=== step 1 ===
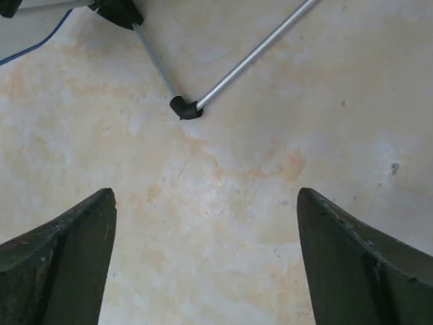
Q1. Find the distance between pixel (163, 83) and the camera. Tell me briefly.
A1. Depth: 296 millimetres.

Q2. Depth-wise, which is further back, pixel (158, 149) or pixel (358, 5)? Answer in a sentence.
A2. I think pixel (158, 149).

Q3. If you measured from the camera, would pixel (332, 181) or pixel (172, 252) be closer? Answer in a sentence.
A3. Pixel (332, 181) is nearer.

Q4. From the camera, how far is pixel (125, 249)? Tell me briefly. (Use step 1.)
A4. 313 millimetres.

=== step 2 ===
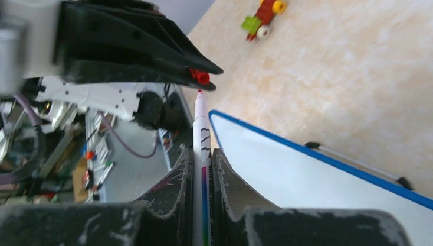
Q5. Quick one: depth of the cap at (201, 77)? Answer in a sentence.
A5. That's 229 millimetres.

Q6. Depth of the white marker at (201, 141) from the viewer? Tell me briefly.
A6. Maybe 142 millimetres.

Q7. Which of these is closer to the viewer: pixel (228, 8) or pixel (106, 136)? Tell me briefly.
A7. Should be pixel (228, 8).

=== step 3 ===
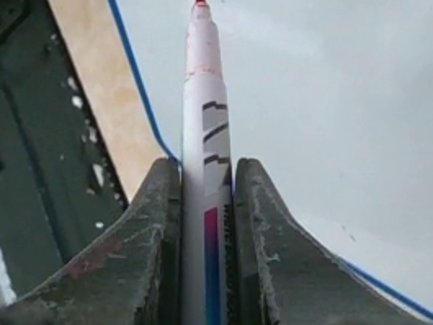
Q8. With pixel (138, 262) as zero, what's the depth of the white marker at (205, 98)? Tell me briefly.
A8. 59 millimetres behind.

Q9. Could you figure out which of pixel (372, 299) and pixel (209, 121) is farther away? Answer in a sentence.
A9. Pixel (209, 121) is further away.

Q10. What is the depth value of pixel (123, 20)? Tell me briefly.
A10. Maybe 368 millimetres.

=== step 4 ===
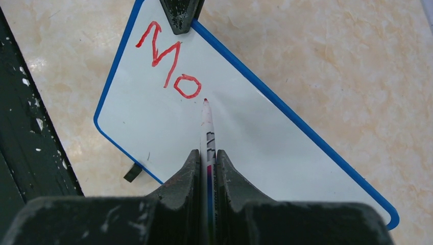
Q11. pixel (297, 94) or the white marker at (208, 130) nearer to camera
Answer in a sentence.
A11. The white marker at (208, 130) is nearer.

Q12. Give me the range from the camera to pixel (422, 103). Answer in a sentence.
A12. It's about 432 millimetres away.

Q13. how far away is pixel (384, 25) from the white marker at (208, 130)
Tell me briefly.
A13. approx 471 millimetres

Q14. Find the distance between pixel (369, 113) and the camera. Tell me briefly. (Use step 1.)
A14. Roughly 212 millimetres.

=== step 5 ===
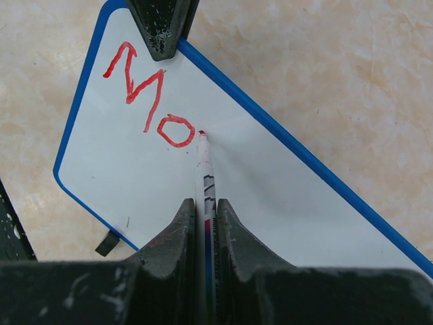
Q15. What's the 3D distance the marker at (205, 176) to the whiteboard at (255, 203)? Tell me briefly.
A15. Just about 64 millimetres.

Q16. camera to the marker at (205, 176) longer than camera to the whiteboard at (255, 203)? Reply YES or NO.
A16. NO

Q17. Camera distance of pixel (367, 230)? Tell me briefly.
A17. Approximately 172 millimetres.

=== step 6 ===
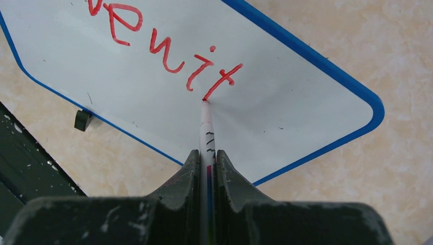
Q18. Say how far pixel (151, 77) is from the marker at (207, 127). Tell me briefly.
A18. Straight line: 73 millimetres.

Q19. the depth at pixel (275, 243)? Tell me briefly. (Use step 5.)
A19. Close to 209 millimetres.

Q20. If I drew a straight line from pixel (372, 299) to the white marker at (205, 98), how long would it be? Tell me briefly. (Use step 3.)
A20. Just about 78 millimetres.

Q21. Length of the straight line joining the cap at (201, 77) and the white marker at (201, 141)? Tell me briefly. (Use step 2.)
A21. Roughly 101 millimetres in a straight line.

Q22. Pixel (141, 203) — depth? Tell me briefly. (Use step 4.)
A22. Approximately 34 millimetres.

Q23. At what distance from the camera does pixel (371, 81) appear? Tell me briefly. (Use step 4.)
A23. Approximately 412 millimetres.

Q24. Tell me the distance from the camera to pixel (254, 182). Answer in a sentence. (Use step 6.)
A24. The camera is 277 millimetres from pixel (254, 182).

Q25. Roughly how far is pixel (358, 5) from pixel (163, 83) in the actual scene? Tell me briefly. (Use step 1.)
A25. Approximately 145 millimetres.

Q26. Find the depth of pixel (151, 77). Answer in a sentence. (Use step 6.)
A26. The camera is 185 millimetres from pixel (151, 77).

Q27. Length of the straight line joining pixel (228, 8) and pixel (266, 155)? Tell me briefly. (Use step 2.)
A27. About 519 millimetres apart.

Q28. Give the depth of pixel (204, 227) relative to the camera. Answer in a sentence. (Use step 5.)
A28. I'd estimate 113 millimetres.

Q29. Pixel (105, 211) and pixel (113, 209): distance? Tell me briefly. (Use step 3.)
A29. About 7 millimetres apart.

